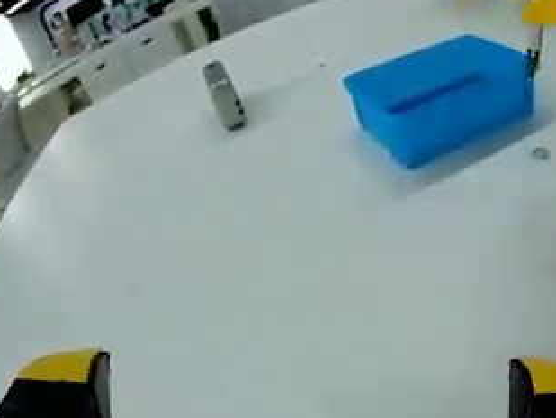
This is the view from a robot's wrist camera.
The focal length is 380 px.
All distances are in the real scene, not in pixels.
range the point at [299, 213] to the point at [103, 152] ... 472 mm
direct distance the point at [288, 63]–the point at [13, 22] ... 5838 mm
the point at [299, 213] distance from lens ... 323 mm
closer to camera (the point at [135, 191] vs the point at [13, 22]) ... The point at [135, 191]
